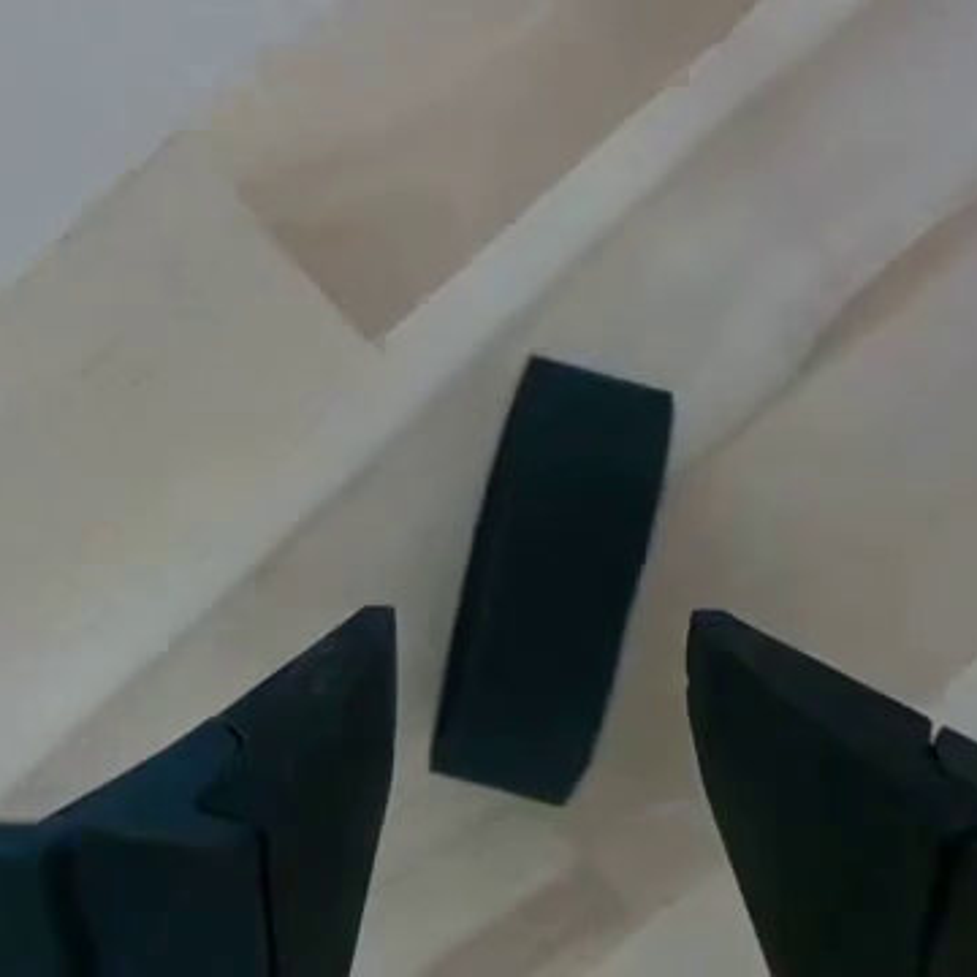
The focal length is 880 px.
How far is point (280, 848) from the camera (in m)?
0.061
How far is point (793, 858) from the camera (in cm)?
7.9
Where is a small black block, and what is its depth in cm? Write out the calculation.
Position in the image: (576, 476)
Opposite edges: (497, 786), (604, 376)
Apparent size = sqrt((604 - 497)^2 + (786 - 376)^2) = 424 px
Real size ≈ 5.7 cm
Depth = focal length * real size / apparent size = 880 * 5.7 / 424 = 11.8 cm
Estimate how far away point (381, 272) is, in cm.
13.5
